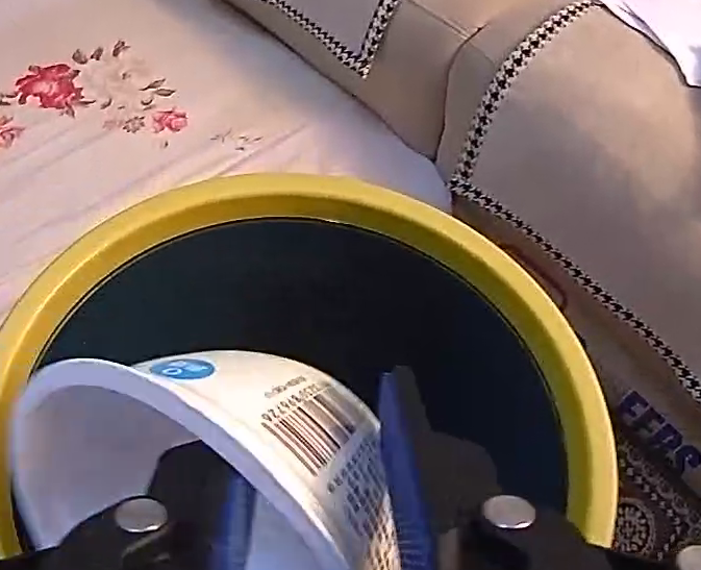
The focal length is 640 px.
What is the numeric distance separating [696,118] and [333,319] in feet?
1.872

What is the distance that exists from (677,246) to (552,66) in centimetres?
25.8

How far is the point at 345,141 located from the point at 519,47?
1.062 ft

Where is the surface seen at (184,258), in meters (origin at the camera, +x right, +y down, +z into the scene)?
(-0.072, -0.011, 0.272)

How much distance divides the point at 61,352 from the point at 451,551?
0.666 ft

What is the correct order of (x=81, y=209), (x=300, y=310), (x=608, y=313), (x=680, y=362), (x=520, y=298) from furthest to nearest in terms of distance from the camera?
(x=81, y=209), (x=608, y=313), (x=680, y=362), (x=300, y=310), (x=520, y=298)

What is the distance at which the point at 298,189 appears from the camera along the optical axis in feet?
0.894

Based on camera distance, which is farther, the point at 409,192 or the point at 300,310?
the point at 409,192

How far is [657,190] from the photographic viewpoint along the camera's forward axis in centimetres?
65.0

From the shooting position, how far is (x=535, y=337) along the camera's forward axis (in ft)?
0.834

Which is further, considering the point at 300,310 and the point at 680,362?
the point at 680,362

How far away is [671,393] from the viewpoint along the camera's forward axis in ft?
2.579

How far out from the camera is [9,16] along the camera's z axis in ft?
3.582

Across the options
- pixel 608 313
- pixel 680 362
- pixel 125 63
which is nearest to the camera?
pixel 680 362

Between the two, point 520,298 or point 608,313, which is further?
point 608,313

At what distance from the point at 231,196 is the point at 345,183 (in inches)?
1.96

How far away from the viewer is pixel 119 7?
1121 mm

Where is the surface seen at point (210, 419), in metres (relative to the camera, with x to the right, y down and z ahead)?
(-0.022, 0.021, 0.098)

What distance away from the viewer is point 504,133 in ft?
2.459

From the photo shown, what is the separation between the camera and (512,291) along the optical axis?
0.848 feet

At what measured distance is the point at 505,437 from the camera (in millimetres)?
268

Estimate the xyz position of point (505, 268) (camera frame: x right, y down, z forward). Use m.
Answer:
(0.065, -0.006, 0.262)

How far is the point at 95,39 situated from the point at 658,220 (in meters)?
0.994
